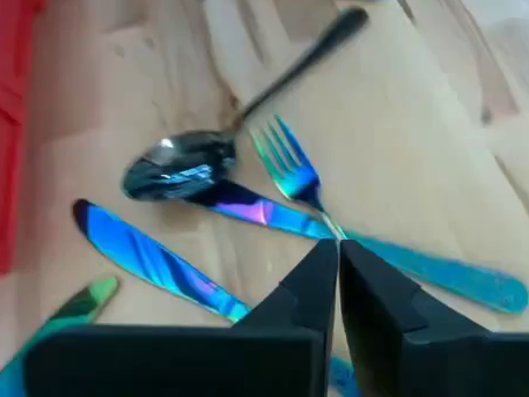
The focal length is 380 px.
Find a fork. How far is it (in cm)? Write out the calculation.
Position in the image: (291, 169)
Edge pixels: (282, 193), (317, 172)
Size in pixels = sqrt((317 - 282)^2 + (193 - 172)^2) = 41 px
Real size ≈ 2.4 cm
Depth = focal length * real size / size in pixels = 380 * 2.4 / 41 = 22.2 cm
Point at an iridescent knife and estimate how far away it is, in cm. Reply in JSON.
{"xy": [123, 244], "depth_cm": 20.7}
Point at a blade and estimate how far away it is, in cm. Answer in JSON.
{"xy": [80, 310], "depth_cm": 19.2}
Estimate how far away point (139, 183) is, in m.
0.202
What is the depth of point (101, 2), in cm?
29.0
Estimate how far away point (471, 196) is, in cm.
21.1
